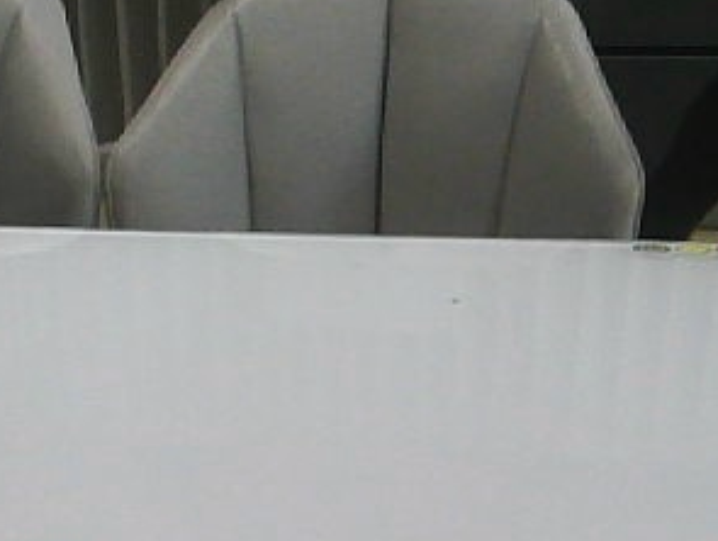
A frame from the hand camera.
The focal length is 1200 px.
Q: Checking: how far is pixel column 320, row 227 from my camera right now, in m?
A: 1.174
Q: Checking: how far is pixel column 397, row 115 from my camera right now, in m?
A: 1.170
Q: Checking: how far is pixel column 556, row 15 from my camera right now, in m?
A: 1.128
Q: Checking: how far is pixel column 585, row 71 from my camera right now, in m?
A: 1.084
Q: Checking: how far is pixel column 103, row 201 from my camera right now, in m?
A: 1.092
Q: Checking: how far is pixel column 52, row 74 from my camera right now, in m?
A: 1.124
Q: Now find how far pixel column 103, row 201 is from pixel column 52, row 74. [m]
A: 0.136
